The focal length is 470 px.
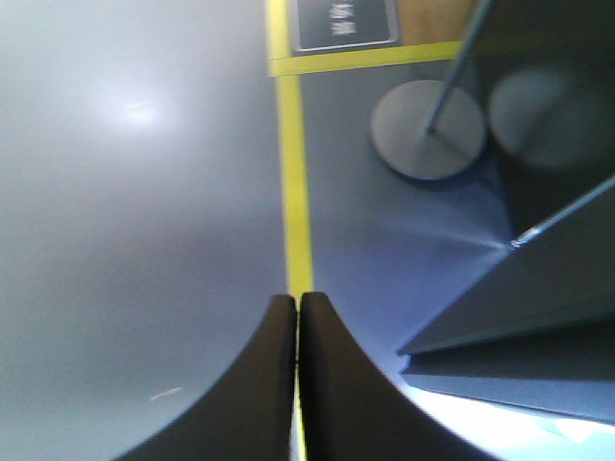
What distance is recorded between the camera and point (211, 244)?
44.56 inches

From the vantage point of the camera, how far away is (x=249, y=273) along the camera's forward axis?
110.0 cm

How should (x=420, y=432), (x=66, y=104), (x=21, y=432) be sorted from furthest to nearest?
(x=66, y=104) > (x=21, y=432) > (x=420, y=432)

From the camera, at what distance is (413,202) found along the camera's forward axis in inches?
44.72

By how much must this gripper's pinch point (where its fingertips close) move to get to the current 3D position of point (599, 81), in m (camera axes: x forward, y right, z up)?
(0.608, 0.470, 0.238)

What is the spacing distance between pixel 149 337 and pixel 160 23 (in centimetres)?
89.0

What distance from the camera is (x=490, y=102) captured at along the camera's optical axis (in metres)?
1.18

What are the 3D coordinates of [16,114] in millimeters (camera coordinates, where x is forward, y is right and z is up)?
(1284, -750, 273)

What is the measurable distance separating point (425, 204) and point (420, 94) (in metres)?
0.30

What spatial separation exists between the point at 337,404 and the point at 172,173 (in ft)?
3.87

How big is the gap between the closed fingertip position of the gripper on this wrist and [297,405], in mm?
246

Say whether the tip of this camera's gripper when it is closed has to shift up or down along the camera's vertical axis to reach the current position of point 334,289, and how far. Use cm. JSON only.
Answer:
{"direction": "down", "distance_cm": 12.9}

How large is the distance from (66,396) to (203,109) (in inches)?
29.74

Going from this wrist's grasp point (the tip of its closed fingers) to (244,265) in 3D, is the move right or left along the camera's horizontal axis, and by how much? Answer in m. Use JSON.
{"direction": "left", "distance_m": 0.117}

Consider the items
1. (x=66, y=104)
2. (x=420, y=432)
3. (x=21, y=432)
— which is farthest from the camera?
(x=66, y=104)

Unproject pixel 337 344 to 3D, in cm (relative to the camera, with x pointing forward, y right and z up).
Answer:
(8.7, 0.8, -2.4)

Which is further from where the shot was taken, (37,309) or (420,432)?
(37,309)

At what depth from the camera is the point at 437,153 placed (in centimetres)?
117.6

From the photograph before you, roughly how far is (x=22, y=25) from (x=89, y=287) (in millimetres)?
847

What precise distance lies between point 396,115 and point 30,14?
1113mm

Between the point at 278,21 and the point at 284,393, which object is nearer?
the point at 284,393

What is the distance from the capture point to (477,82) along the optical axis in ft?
4.15

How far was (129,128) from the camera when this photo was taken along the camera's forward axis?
1.25 m

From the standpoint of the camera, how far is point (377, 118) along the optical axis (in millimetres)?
1202

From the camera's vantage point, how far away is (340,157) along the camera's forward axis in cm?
119.0

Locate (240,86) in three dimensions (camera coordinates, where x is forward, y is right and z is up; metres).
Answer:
(1.280, -0.146, 0.349)

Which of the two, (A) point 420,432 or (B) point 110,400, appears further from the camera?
(B) point 110,400
